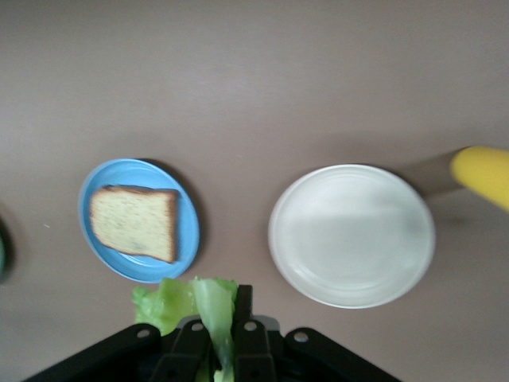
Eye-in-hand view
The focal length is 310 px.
Operator: If the image is split into two equal columns numbered 0 and 1 from the right, which holds the yellow bottle @ x=479, y=167, column 1 or column 0?
Robot: Column 0
Operator: Suppose the image is mirrored across its vertical midline. Is the yellow bottle @ x=479, y=167 then left or right of centre?
Robot: Left
Operator: In a re-render with exponential distance fog, which would show weaker contrast, the lettuce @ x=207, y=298 or the yellow bottle @ x=479, y=167?
Robot: The yellow bottle
Operator: Compared with the right side of the image, does the left side show less or more of the blue plate @ x=119, y=171?
Robot: More
